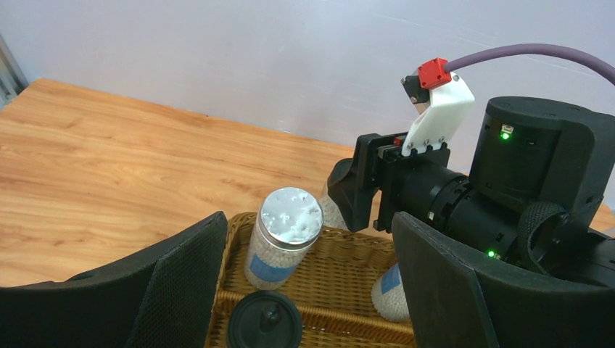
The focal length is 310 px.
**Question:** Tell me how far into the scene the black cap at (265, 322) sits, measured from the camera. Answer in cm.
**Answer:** 23.6

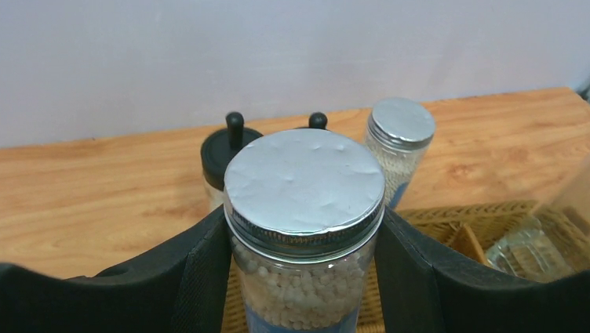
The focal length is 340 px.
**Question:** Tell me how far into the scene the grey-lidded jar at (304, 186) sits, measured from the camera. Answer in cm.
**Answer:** 11.4

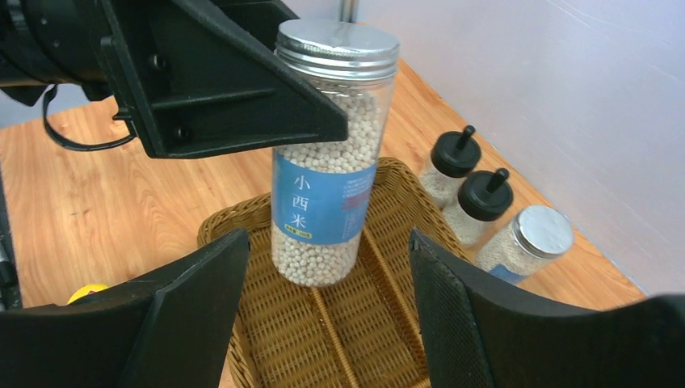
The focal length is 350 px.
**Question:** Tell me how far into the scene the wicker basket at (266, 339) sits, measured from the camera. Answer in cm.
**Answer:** 40.4

